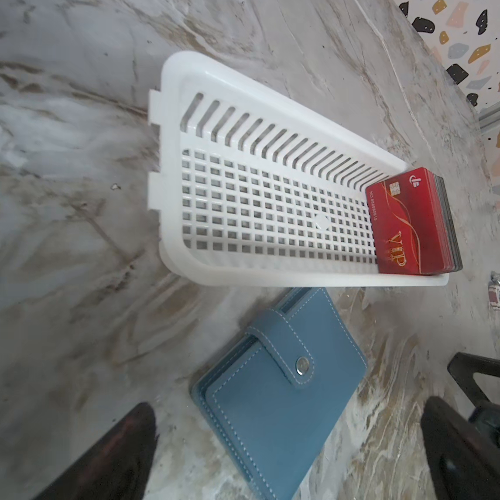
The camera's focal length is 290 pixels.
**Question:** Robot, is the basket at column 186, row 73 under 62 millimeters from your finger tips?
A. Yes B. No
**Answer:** B

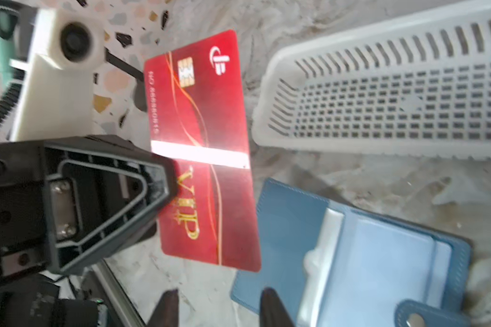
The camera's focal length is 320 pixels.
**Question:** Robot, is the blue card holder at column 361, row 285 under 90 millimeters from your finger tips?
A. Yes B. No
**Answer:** B

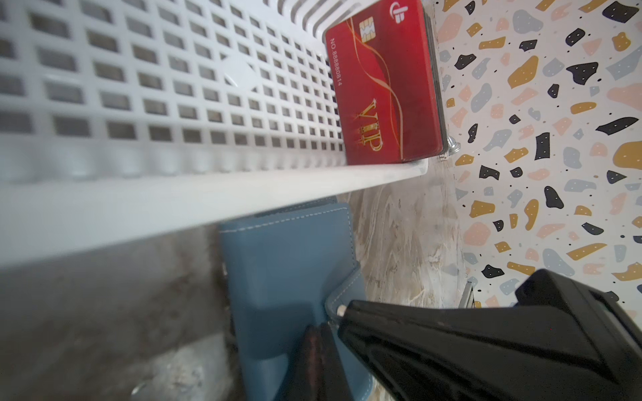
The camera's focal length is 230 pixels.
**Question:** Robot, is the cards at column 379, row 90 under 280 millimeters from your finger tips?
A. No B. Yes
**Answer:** B

